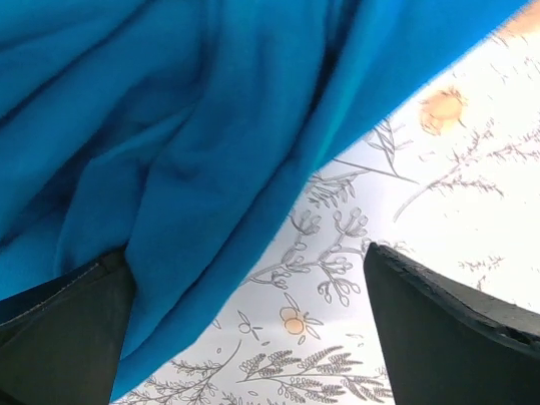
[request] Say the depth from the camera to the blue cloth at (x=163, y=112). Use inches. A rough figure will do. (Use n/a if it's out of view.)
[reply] 6 in
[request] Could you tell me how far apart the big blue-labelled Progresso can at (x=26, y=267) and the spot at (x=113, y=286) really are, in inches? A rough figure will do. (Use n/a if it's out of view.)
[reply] n/a
